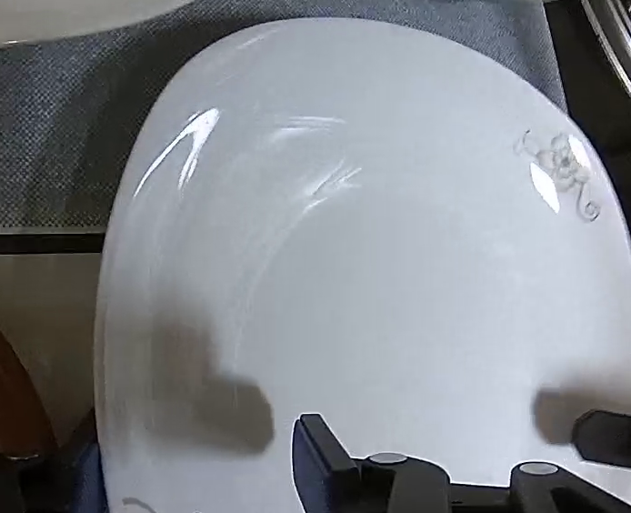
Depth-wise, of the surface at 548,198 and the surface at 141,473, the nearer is the surface at 141,473.
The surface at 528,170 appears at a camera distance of 23 cm.
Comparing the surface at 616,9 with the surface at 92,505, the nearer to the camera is the surface at 92,505.
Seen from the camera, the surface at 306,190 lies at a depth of 18 cm.
